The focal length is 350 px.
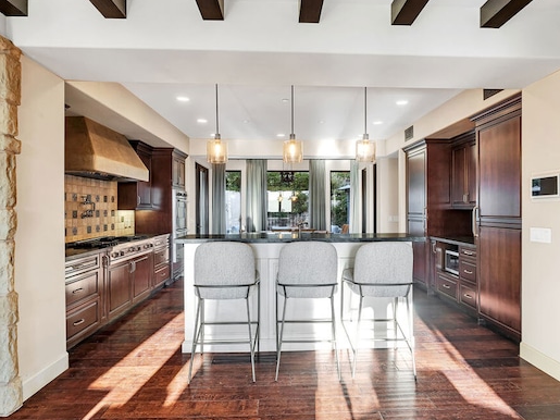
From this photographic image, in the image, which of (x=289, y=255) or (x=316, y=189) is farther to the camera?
(x=316, y=189)

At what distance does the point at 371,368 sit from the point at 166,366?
1.75 metres

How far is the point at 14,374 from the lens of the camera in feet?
8.09

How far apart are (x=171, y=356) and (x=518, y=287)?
3.36m

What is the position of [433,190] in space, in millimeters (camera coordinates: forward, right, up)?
(5338, 2409, 298)

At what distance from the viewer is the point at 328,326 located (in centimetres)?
336

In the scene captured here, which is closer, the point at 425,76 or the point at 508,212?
the point at 425,76

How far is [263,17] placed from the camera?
7.94 ft

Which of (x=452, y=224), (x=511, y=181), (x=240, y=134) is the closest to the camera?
(x=511, y=181)

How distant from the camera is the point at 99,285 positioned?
3.95m

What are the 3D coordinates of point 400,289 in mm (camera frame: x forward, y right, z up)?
(2827, 999, -659)

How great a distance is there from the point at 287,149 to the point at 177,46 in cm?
181

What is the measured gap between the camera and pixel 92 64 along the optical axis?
268 centimetres

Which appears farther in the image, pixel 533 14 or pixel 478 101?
pixel 478 101

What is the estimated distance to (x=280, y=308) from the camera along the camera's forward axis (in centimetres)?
335

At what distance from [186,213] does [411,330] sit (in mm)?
5065

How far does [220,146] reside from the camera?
4.14m

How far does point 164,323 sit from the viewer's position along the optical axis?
13.9ft

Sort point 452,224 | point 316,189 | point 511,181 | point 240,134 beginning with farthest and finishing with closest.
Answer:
point 316,189 → point 240,134 → point 452,224 → point 511,181

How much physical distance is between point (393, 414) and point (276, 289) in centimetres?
130

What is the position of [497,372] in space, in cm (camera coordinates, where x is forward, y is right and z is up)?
(278, 180, -134)

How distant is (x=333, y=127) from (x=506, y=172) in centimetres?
319

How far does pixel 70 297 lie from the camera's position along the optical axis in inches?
134
